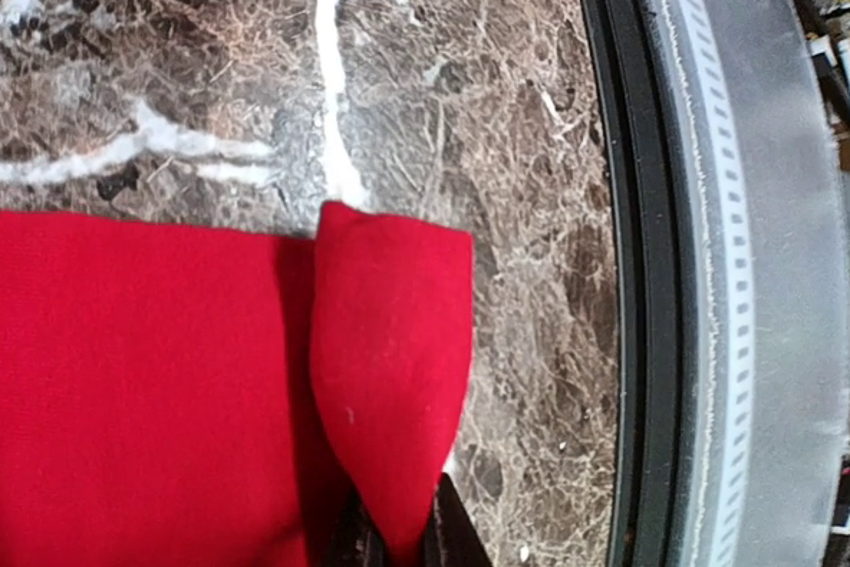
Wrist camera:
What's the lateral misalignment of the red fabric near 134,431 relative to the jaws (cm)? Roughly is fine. 5 cm left
